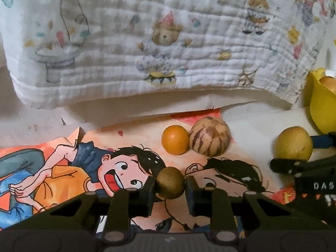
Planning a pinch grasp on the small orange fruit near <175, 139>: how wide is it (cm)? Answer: 3.3 cm
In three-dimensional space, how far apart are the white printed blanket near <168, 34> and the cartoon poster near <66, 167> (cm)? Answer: 18.5 cm
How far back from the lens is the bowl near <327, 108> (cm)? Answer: 24.4 cm
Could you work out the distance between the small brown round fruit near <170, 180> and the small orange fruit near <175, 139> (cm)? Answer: 7.3 cm
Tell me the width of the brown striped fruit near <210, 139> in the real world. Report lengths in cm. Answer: 5.2 cm
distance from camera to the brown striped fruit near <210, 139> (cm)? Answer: 21.4 cm
